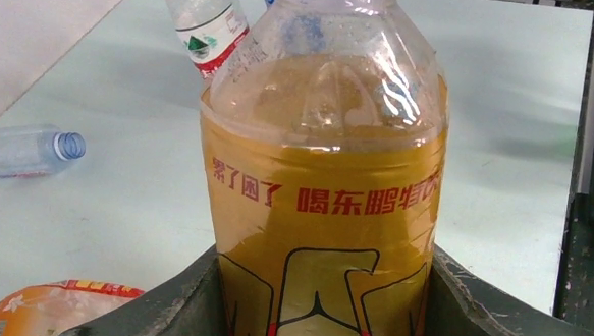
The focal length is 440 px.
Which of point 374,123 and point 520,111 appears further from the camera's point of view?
point 520,111

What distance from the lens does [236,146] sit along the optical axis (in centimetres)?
8.9

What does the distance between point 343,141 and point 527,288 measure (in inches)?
13.31

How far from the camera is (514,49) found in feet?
1.722

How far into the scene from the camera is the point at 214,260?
12.2 centimetres

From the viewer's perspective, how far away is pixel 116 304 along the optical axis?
1.181 ft

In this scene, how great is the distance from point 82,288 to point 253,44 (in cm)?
34.4

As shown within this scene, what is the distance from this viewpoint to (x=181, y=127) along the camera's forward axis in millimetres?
547

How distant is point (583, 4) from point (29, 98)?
0.796 m

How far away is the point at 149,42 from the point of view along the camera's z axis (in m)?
0.676

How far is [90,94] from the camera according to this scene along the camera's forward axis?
624 millimetres

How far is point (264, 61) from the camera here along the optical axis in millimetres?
91

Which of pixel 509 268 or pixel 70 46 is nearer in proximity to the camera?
pixel 509 268

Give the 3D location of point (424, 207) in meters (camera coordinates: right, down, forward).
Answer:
(0.028, 0.009, 0.093)

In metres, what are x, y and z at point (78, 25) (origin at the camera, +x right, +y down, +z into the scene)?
(-0.338, -0.221, 0.732)

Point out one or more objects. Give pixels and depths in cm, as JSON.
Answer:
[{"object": "amber bottle", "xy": [326, 157], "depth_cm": 8.2}]

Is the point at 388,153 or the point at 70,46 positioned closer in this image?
the point at 388,153

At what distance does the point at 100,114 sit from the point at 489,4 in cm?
53.7
